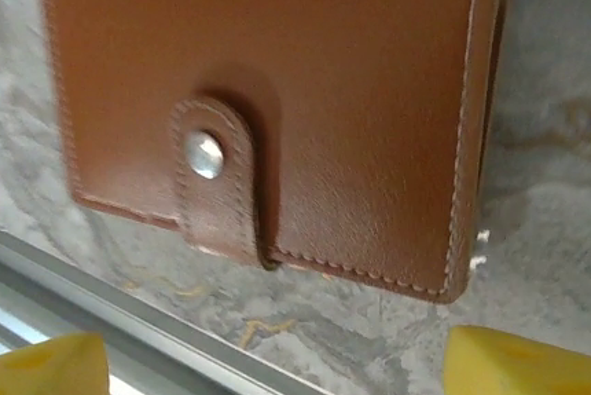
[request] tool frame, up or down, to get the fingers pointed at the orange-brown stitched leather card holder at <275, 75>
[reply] up
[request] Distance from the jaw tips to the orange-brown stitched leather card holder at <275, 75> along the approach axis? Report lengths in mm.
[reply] 29 mm
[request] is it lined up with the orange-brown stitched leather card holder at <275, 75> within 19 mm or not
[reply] no
